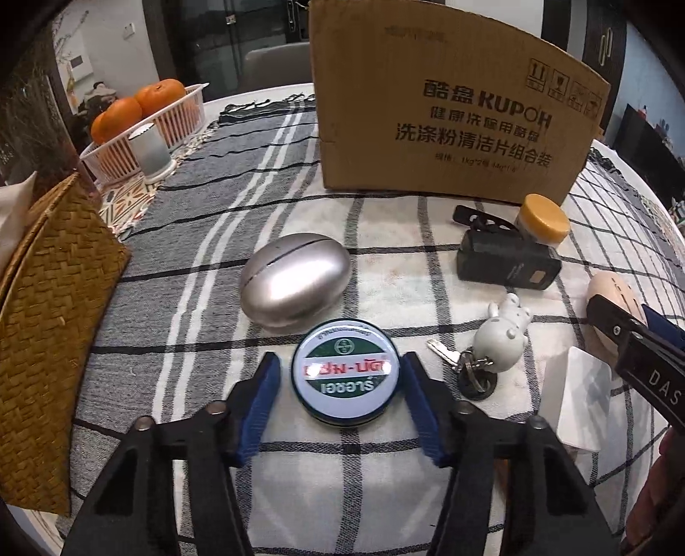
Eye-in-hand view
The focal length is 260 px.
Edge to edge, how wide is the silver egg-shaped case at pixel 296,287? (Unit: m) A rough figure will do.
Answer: About 0.06m.
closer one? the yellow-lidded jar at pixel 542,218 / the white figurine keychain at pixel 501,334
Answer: The white figurine keychain.
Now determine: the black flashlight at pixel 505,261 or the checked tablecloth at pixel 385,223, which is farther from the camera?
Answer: The checked tablecloth.
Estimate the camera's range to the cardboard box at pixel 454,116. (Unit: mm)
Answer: About 130mm.
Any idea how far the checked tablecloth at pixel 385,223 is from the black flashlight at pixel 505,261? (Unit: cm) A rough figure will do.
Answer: About 9cm.
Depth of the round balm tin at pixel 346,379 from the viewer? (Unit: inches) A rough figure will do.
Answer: About 4in.
